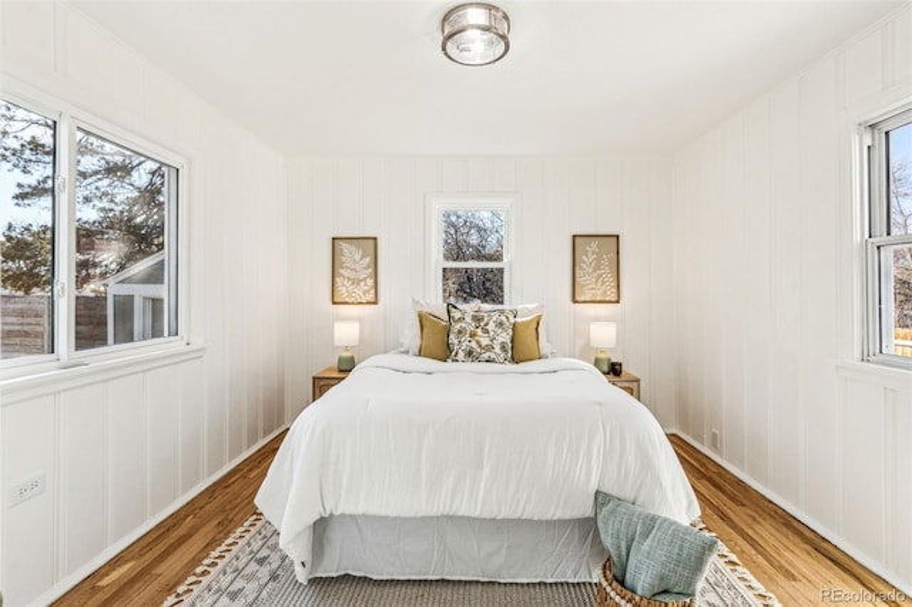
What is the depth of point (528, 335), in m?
3.256
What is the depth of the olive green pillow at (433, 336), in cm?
328.7
